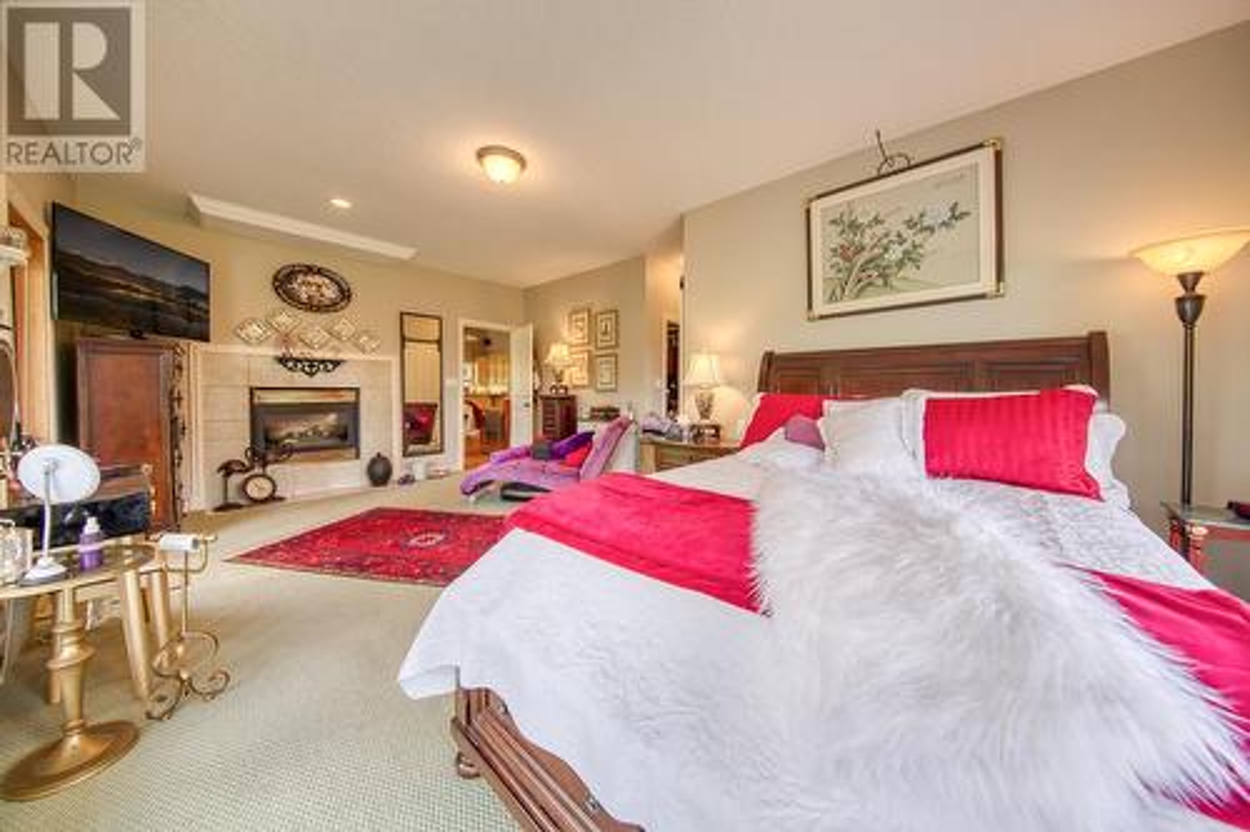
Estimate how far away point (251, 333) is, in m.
4.29
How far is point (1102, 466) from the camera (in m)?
1.75
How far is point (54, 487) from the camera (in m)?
1.25
